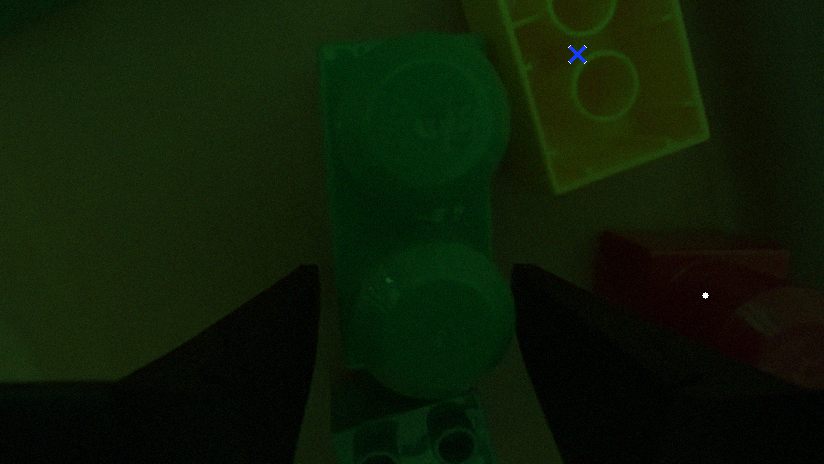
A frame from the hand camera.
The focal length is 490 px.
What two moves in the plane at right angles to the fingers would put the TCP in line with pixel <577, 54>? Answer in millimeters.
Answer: right by 30; up by 49
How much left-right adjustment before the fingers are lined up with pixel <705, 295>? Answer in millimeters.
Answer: right by 55
